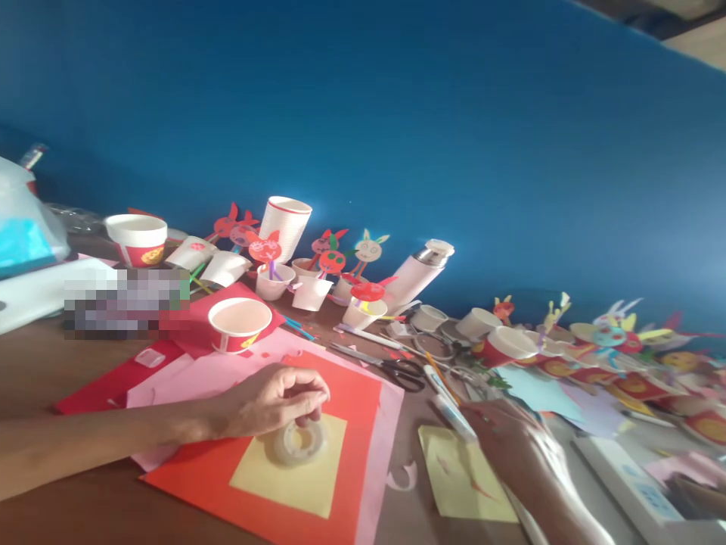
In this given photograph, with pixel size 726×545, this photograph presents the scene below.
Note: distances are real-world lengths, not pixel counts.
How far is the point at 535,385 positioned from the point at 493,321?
0.17m

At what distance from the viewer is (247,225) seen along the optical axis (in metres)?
0.43

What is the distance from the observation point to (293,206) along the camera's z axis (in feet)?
1.26

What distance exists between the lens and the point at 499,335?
471mm

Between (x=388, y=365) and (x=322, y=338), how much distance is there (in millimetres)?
125

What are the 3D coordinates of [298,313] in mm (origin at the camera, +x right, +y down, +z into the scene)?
(-124, 102, 436)

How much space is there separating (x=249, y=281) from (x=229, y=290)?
4.7cm

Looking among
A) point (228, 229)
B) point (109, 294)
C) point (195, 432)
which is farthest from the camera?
point (228, 229)

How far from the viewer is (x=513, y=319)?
0.62m

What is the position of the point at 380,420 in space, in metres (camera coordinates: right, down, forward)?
(0.020, 0.256, 0.316)

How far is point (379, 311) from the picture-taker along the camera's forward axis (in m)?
0.43

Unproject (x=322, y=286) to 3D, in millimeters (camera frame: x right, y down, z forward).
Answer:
(-77, 34, 429)

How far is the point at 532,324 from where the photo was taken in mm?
626

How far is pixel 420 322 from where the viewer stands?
0.53 meters

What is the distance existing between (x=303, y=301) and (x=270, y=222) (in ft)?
0.63

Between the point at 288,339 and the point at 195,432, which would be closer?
the point at 195,432

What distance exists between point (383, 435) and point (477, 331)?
362mm

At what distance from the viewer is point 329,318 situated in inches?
18.12

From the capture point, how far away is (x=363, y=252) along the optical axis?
0.48m

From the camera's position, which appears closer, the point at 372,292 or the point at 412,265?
the point at 372,292

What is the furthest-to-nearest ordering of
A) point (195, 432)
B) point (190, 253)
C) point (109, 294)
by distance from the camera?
point (190, 253) > point (109, 294) > point (195, 432)

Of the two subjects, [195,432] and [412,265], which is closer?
[195,432]

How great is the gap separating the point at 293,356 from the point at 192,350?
13.8cm
